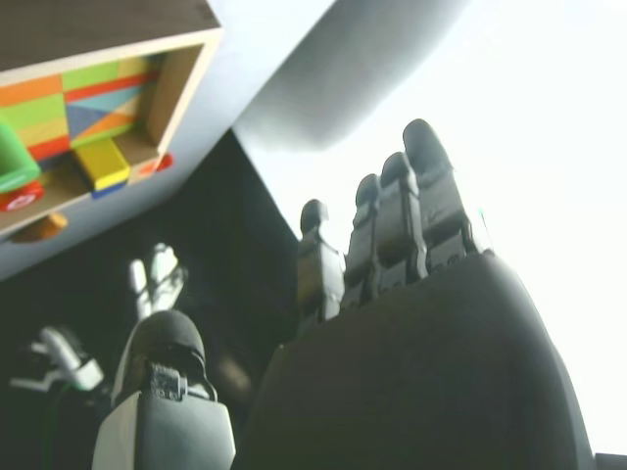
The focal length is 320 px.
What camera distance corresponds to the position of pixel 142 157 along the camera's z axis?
0.29m

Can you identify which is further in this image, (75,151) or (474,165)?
(474,165)

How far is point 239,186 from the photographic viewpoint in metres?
0.70

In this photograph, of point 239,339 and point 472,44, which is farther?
point 239,339

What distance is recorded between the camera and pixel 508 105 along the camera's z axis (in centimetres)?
38.7

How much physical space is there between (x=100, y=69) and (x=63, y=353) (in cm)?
67.8

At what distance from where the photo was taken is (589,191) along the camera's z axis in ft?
1.32

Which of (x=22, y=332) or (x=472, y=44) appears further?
(x=22, y=332)

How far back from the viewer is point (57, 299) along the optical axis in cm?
65.8

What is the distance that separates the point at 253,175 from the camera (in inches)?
26.03

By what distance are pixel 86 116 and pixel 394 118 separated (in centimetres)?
36.5

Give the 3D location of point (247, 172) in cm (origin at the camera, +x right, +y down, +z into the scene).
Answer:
(-18.2, -16.0, 66.6)

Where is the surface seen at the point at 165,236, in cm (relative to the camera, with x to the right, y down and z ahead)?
(-40.7, -3.3, 77.2)

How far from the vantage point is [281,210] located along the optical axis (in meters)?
0.69

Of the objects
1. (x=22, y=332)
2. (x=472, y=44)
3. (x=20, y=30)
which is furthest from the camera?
(x=22, y=332)

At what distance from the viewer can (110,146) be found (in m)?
0.27

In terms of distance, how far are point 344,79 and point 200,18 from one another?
1.105 ft

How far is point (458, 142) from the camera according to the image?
0.44 meters

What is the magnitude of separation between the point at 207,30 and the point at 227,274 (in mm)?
705

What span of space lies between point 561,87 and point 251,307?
0.74m

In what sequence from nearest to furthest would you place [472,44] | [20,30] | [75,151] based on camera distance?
1. [20,30]
2. [75,151]
3. [472,44]

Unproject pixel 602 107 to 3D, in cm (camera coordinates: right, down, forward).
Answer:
(29.2, -15.7, 34.7)

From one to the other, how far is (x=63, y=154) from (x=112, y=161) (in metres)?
0.04
